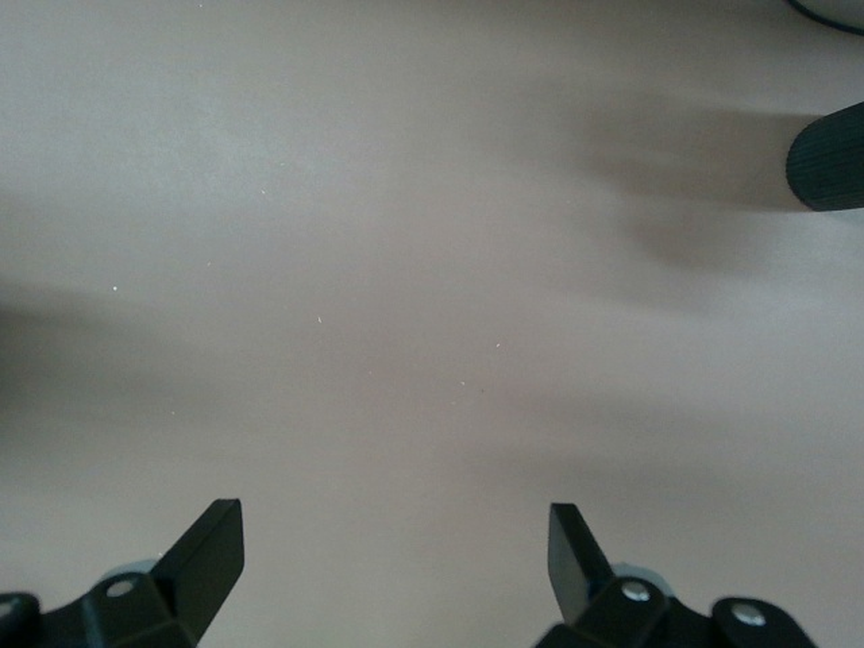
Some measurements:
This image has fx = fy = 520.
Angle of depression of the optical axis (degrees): 83
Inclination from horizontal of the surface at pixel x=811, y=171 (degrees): 85
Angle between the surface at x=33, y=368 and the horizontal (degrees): 0
